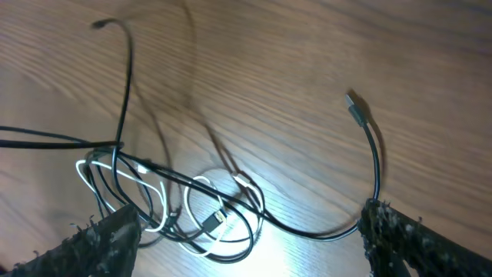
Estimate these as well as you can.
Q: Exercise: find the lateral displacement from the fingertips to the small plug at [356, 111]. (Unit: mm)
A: Should be 113 mm to the right.
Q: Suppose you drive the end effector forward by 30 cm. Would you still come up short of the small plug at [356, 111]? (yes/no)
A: No.
